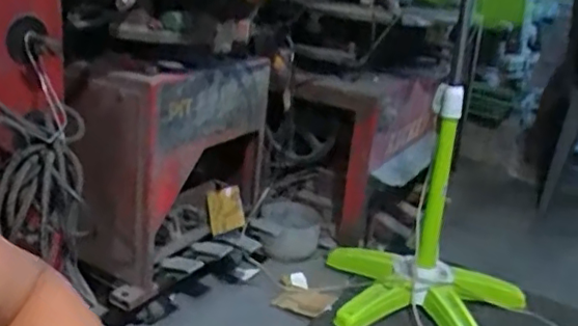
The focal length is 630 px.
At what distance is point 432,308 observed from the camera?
135.8 centimetres

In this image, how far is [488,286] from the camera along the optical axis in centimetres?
143.6

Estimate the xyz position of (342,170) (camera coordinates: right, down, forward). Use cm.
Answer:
(14.9, 2.1, 172.9)

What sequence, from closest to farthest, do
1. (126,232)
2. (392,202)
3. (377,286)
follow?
(126,232) → (377,286) → (392,202)

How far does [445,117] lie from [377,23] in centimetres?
31.9

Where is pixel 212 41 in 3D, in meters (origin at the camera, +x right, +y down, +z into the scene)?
(-0.131, -0.207, 1.065)

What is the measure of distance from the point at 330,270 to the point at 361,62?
0.52 m

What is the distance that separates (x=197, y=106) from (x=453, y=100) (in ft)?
1.69

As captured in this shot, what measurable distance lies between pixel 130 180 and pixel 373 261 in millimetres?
621

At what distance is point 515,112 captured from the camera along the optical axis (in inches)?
94.53

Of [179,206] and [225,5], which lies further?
[179,206]

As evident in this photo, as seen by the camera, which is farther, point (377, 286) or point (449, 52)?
point (449, 52)

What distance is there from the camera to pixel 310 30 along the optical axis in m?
1.79

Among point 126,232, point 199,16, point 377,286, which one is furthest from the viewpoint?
point 377,286

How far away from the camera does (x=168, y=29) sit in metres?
1.05

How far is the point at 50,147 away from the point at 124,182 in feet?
0.90

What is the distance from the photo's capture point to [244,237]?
1.40 metres

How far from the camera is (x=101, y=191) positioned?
46.81 inches

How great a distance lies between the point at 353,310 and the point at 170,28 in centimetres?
68.0

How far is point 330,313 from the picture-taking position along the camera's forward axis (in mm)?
1338

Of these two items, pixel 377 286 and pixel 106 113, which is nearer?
pixel 106 113

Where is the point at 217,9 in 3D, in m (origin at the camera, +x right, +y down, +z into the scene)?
(-0.125, -0.268, 1.095)

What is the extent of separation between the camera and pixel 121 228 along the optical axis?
118.9 cm
